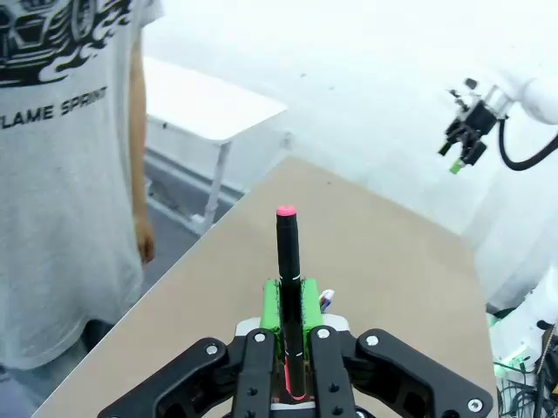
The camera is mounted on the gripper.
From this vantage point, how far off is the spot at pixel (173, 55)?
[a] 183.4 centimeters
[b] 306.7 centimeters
a
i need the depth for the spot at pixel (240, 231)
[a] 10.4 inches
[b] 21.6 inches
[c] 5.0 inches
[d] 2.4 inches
b
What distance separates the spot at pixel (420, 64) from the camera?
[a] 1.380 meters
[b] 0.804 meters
a
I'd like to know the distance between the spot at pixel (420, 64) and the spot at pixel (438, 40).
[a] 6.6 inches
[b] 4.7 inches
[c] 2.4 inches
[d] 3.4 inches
a
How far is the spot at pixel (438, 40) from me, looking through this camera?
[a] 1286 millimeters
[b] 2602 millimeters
a
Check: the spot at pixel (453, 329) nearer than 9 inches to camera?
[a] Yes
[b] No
b
